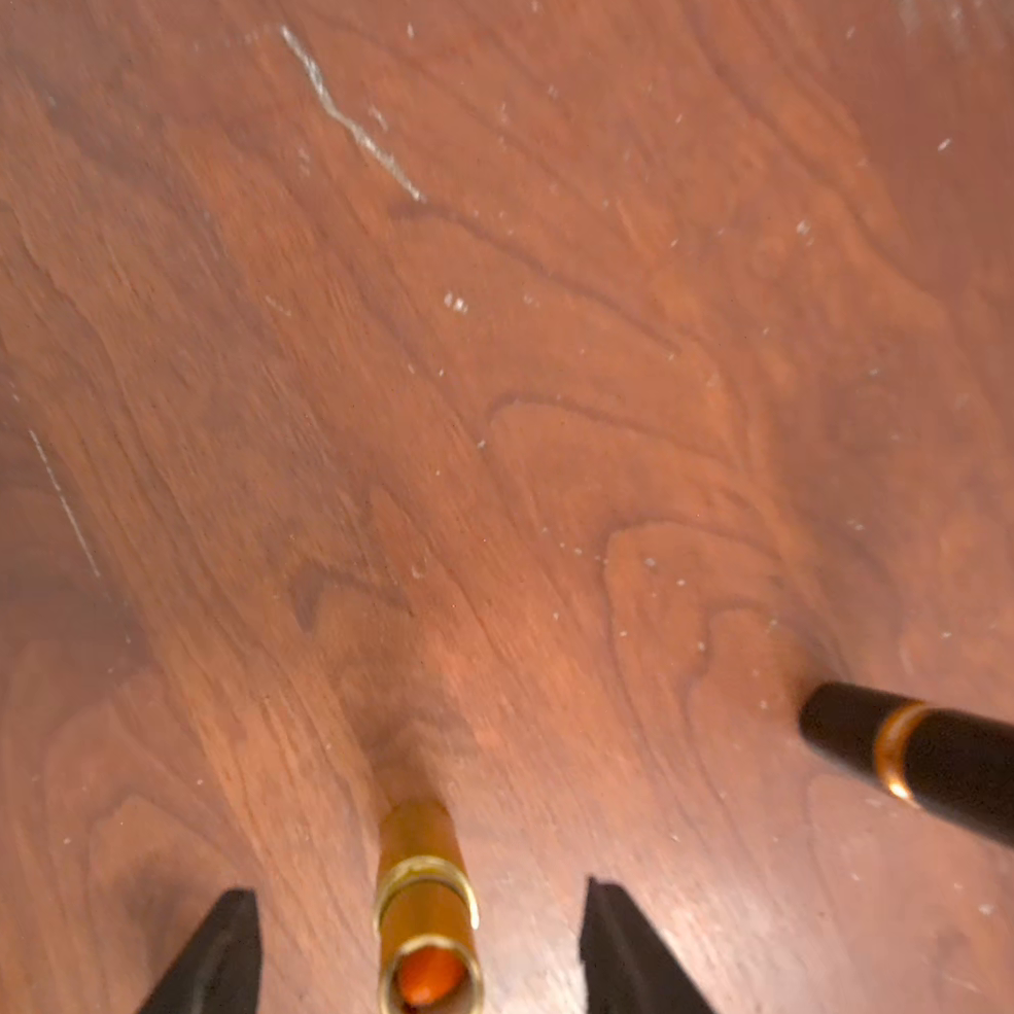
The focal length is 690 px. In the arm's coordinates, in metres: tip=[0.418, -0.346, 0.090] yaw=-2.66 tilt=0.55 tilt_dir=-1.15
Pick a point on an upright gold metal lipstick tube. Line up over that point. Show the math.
Upright gold metal lipstick tube: pixel (425, 935)
Spot straight below the gripper: (418, 768)
Offset right in the picture ≈ 0.000 m
Offset up in the picture ≈ -0.011 m
Picture right, in the arm's axes = (cos(yaw), sin(yaw)) = (cos(-2.66), sin(-2.66)) = (-0.886, -0.463)
Picture up, in the arm's axes = (-sin(yaw), cos(yaw)) = (0.463, -0.886)
Move = offset right × picture right + offset up × picture up = 0.000 × (-0.886, -0.463) + (-0.011) × (0.463, -0.886) = (-0.005, 0.010) m
Goal = tip + move = (0.418, -0.346) + (-0.005, 0.010) = (0.413, -0.336) m
Distance to move = √((-0.005)² + 0.010²) = 0.011 m
Lined up before the move (within 0.02 m)? 0.011 < 0.02, so yes
